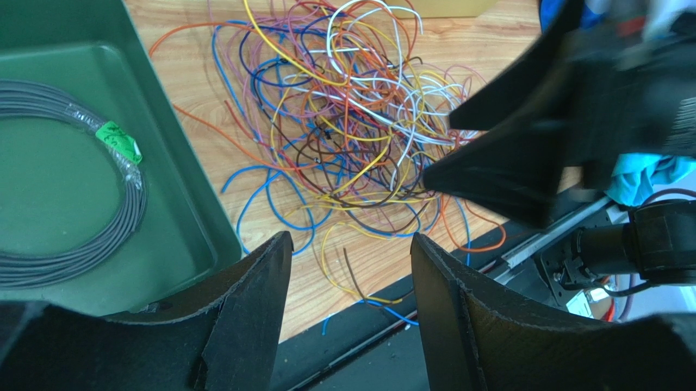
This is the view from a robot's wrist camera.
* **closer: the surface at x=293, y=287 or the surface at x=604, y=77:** the surface at x=604, y=77
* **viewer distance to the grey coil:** 0.222 metres
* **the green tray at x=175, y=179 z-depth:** 0.248 metres
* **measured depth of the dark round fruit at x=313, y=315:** can't see any dark round fruit
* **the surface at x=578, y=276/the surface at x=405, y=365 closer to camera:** the surface at x=405, y=365
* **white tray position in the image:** not in the image
